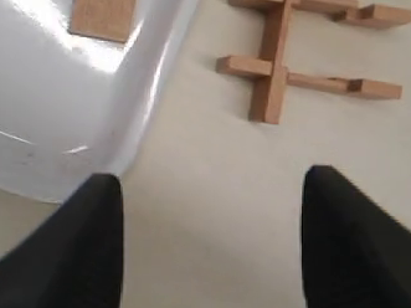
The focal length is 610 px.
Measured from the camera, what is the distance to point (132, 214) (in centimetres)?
26.0

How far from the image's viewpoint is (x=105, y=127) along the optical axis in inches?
9.98

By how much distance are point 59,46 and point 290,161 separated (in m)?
0.11

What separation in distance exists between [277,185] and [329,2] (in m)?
0.08

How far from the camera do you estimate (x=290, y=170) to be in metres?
0.27

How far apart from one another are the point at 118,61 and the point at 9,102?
0.05 meters

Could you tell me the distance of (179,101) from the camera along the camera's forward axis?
0.26 m

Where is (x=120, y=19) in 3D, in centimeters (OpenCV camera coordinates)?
(-3.5, -5.5, 24.7)

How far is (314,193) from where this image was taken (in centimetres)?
10.9

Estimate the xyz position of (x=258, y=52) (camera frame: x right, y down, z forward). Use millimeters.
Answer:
(24, -44, 267)

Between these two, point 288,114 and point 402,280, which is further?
point 288,114

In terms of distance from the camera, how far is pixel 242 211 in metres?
0.27

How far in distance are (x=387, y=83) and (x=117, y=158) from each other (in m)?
0.12

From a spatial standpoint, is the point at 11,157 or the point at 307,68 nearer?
the point at 11,157

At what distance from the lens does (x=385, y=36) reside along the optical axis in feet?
0.91

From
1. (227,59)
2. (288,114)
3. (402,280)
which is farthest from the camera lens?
(288,114)

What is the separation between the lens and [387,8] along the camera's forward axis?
252 millimetres
